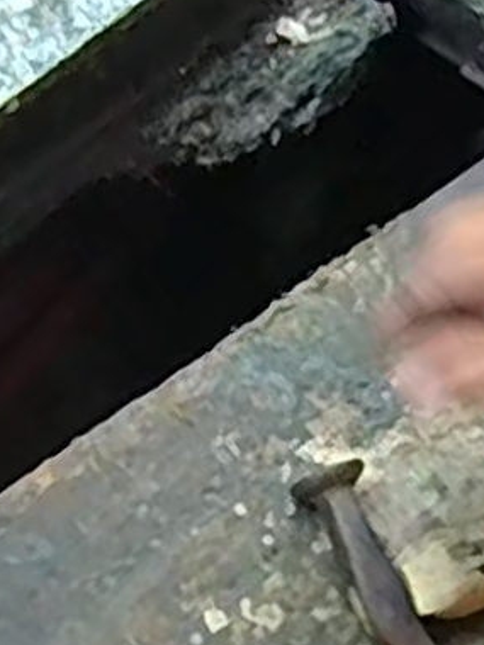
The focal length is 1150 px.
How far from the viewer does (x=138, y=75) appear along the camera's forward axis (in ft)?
1.912

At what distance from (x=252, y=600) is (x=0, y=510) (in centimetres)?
11.6

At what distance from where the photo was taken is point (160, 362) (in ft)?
3.311

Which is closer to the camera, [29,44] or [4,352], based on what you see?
[29,44]

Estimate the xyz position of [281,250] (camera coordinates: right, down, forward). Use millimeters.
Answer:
(33, -63, 1006)

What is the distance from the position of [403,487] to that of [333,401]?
0.050 metres

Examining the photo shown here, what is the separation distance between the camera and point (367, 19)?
63.4cm

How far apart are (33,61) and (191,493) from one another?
206 millimetres

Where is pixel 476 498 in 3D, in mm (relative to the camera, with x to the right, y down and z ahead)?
(104, 78, 541)

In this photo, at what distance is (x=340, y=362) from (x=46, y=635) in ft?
0.603

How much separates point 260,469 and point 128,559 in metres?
0.073

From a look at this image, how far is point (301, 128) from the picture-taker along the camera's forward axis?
0.645 meters

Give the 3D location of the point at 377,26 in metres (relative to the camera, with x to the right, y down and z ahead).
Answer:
(0.075, -0.164, 0.636)

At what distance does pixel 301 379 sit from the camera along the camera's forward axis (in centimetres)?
55.4

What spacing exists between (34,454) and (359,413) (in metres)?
0.534

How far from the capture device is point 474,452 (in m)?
0.548

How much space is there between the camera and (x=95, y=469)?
20.60 inches

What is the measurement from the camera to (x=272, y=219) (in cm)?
99.8

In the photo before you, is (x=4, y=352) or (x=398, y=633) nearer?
(x=398, y=633)

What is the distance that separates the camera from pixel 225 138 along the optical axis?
0.622 meters
